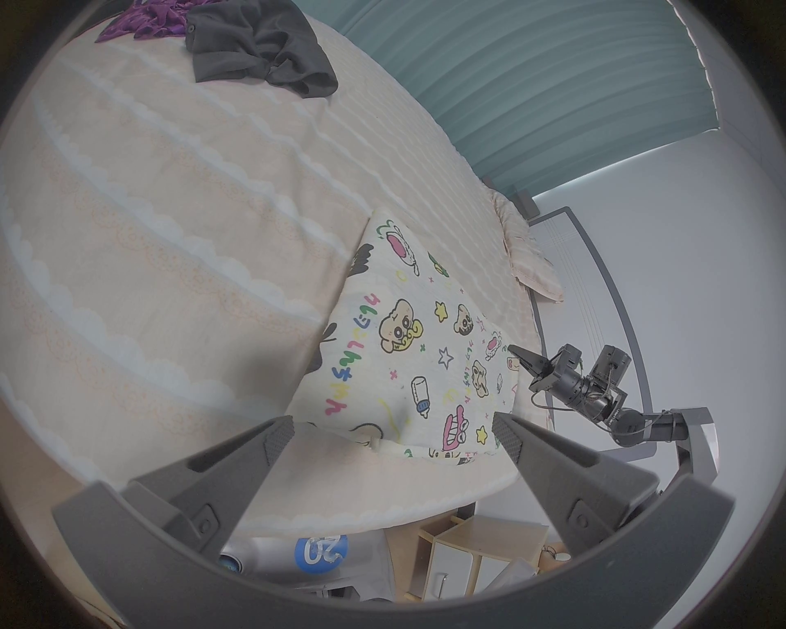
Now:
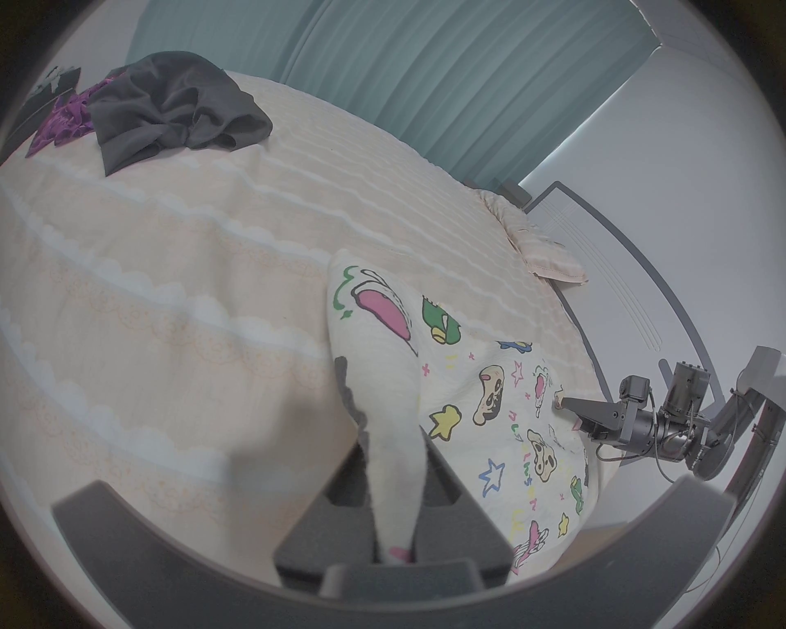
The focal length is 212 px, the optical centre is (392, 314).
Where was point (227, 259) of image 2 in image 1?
[300, 179]
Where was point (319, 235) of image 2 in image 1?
[359, 184]
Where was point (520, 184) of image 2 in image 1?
[533, 198]
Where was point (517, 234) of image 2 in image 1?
[513, 239]
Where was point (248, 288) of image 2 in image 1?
[312, 202]
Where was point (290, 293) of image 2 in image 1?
[336, 215]
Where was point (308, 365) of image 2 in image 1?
[340, 259]
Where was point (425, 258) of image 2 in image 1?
[427, 227]
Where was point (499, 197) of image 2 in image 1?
[509, 203]
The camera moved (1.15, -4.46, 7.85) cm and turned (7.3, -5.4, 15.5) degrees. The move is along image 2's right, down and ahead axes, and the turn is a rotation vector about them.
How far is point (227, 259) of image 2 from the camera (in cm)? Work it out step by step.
Same point in image 1: (300, 179)
Lens distortion: too large to triangulate
Depth by eye ≈ 12.0 cm
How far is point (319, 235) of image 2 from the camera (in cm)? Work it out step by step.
Same point in image 1: (359, 184)
Lens distortion: too large to triangulate
Depth by eye ≈ 18.3 cm
